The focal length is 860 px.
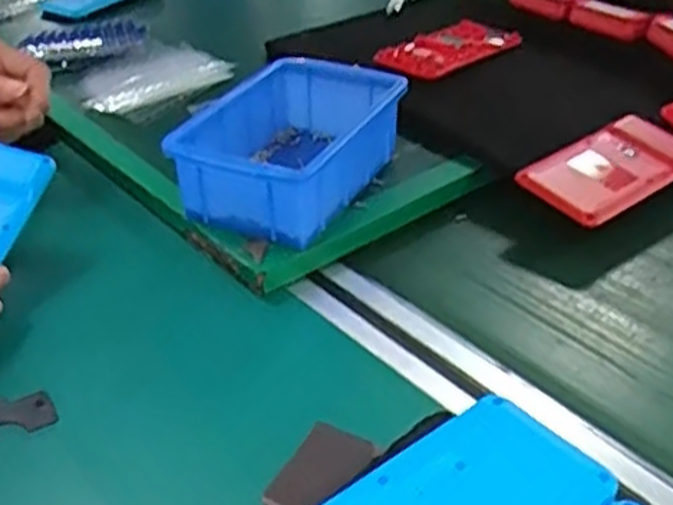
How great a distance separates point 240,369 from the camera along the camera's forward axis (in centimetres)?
58.7

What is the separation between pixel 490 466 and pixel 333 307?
189mm

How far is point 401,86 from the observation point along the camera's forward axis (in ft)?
1.828

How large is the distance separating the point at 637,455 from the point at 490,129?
28.6cm

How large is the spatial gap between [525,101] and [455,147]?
3.13 inches

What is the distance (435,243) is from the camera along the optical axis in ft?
1.750

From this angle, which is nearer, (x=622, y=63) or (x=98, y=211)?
(x=98, y=211)

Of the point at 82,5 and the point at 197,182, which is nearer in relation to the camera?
the point at 197,182

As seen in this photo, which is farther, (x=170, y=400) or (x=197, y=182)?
(x=170, y=400)

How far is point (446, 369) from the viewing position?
45.2cm

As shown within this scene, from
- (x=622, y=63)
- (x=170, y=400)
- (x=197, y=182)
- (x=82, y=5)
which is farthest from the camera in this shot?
(x=82, y=5)

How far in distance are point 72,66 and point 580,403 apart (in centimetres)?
50.1

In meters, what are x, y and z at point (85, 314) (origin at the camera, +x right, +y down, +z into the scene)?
(-0.149, 0.037, 0.507)

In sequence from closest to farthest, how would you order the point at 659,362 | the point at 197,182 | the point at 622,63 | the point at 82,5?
1. the point at 659,362
2. the point at 197,182
3. the point at 622,63
4. the point at 82,5

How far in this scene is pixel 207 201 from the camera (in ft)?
1.663

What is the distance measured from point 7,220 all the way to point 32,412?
0.440ft

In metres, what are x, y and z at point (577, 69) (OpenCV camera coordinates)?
(0.184, -0.140, 0.666)

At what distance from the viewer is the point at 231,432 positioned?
23.94 inches

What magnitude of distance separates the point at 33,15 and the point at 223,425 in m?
0.496

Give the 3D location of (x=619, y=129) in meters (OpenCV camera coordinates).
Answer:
(0.188, -0.082, 0.580)

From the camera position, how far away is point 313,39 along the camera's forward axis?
0.759 meters

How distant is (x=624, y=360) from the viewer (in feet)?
1.480

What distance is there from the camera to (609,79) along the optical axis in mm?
653
